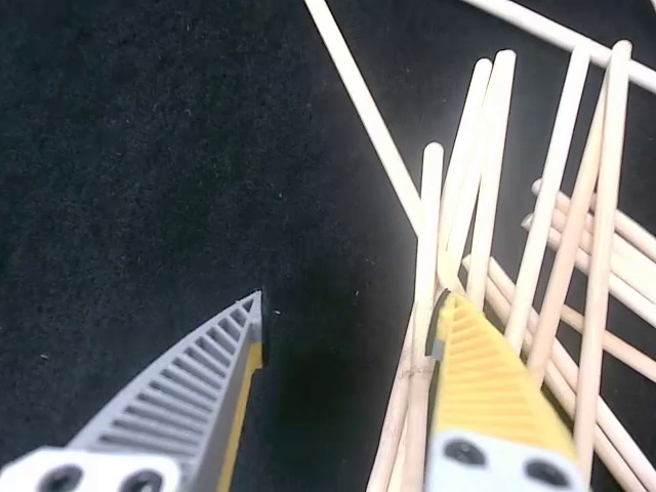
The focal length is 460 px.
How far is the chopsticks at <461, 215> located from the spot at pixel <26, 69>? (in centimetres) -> 15.4 cm.
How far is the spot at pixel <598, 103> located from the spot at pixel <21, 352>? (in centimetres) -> 20.4 cm.
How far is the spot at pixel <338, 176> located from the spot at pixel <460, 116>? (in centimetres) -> 4.8 cm.
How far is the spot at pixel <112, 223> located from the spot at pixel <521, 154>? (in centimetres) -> 13.7 cm.
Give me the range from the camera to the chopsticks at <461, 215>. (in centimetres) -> 15.3 cm.
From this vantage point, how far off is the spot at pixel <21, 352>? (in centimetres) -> 14.0 cm.
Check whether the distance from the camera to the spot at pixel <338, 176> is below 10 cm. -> No.
